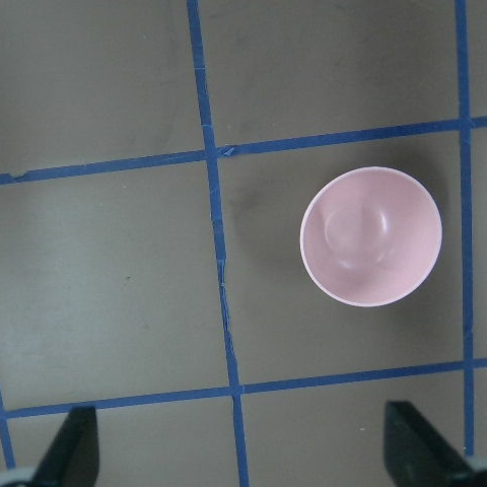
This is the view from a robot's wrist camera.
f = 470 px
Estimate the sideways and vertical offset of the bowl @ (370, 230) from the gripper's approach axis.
right by 144 mm / up by 41 mm
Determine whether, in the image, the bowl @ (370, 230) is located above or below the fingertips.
above
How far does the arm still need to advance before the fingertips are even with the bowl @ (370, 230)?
about 292 mm
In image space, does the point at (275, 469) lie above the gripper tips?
no
